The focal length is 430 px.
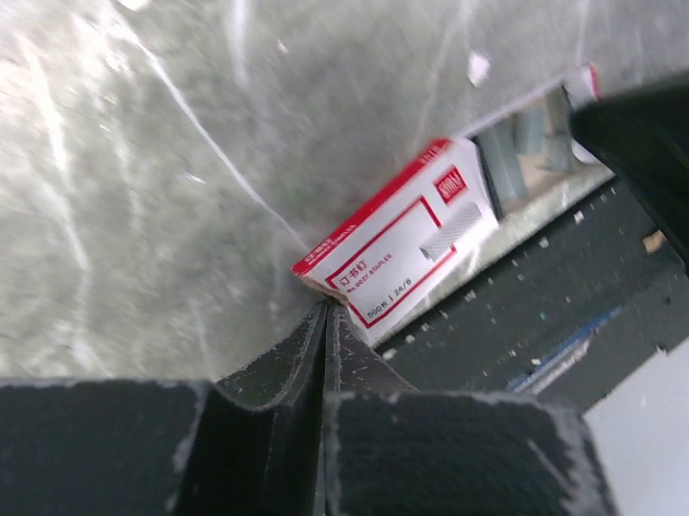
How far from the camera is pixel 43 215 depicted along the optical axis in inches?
4.38

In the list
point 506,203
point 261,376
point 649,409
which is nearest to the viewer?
point 261,376

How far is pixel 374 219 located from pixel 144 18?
83 mm

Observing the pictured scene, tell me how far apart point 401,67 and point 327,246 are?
0.204 feet

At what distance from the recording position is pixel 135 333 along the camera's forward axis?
13.0 centimetres

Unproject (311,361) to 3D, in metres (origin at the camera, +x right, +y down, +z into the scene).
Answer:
(-0.007, 0.022, 0.091)

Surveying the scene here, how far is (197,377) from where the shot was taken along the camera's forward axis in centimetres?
14.2

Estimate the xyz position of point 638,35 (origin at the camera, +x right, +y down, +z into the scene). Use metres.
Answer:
(0.117, -0.089, 0.170)

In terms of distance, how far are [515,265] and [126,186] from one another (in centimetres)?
14.9

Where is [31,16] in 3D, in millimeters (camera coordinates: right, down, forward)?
(-73, -56, 98)

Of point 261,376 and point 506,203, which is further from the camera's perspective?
point 506,203

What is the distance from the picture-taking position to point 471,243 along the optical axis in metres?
0.157

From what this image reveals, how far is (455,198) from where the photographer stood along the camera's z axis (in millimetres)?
146

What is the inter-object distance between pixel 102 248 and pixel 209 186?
0.034 metres

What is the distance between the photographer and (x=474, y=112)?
152 mm

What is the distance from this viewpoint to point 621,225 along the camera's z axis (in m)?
0.199

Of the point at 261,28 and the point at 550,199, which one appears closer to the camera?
the point at 261,28

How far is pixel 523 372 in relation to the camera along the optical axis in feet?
0.665

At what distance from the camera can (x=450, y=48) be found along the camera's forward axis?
141 millimetres

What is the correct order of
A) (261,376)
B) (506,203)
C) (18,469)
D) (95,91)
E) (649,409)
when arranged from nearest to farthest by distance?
(18,469) < (261,376) < (95,91) < (506,203) < (649,409)

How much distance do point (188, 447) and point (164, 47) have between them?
111 mm

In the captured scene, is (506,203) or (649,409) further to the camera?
(649,409)

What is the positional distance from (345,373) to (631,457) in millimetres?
280
